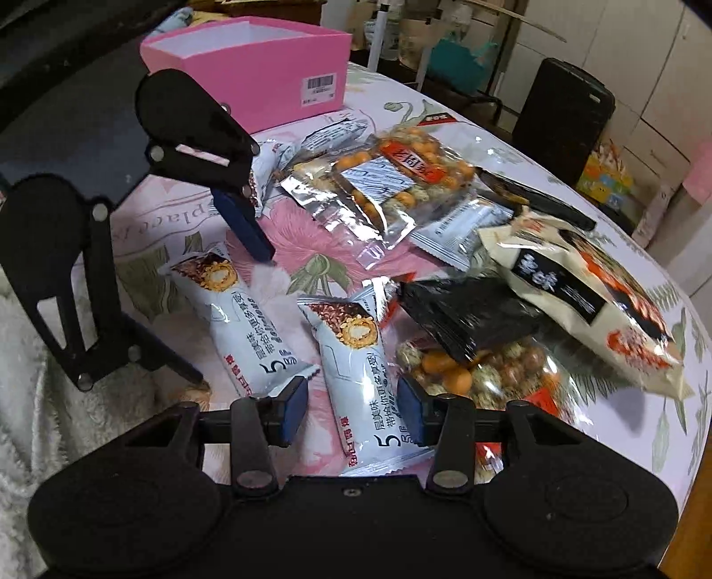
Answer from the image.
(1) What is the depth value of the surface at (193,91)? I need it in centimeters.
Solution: Around 12.7 cm
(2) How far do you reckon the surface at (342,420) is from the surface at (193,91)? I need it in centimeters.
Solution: Around 17.9 cm
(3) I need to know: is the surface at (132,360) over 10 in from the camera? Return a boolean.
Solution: False
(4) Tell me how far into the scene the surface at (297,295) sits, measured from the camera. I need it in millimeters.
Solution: Around 203 mm
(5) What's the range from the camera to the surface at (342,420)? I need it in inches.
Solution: Around 5.8 in
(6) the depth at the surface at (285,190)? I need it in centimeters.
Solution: Around 25.7 cm
